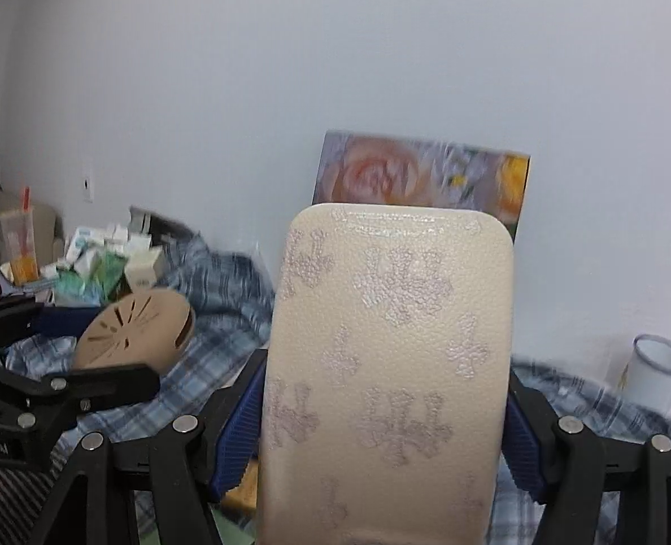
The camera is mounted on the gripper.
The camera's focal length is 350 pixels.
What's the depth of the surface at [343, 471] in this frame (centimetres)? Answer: 8.0 centimetres
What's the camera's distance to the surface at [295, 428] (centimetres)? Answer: 8.8 centimetres
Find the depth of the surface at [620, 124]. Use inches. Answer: 12.6 inches
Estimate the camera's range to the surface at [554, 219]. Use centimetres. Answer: 40.2 centimetres
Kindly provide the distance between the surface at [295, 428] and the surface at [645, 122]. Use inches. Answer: 21.4 inches
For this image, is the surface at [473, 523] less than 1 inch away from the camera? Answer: No
